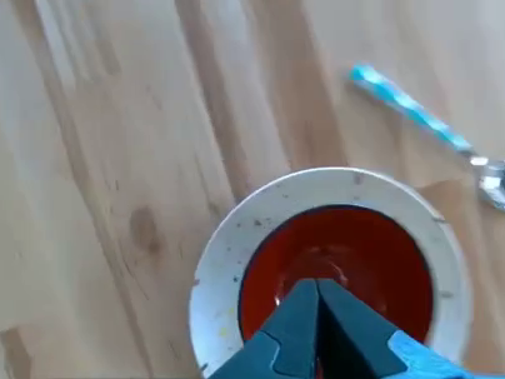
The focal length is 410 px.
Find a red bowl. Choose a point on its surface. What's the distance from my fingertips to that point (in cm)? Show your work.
Where the fingertips would meet: pixel (321, 294), depth ≈ 10.9 cm
Red bowl: pixel (341, 243), depth ≈ 29.7 cm
Ahead = object depth − fingertip depth = 29.7 − 10.9 = 18.8 cm
Right of the fingertips ≈ 3.3 cm
Down from the fingertips ≈ -0.5 cm
Total distance = √(ahead² + right² + down²) = √(18.8² + 3.3² + (-0.5)²) = 19.1 cm
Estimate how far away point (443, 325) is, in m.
0.30
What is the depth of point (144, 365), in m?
0.28
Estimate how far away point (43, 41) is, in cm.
26.8
